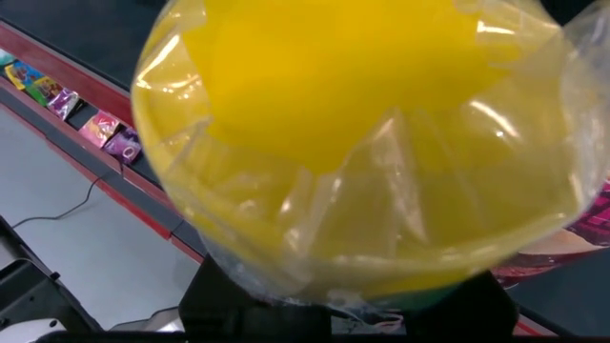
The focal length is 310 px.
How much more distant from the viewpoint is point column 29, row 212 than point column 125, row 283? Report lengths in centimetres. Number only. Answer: 19.3
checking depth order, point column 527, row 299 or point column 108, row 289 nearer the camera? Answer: point column 527, row 299
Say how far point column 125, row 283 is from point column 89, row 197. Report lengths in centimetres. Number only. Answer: 45.2
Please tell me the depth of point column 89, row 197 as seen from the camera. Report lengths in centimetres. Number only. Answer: 136.5
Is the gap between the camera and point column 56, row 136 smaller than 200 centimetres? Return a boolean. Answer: True
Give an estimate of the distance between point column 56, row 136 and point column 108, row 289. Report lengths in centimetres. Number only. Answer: 75.5
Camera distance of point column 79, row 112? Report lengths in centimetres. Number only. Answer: 95.4
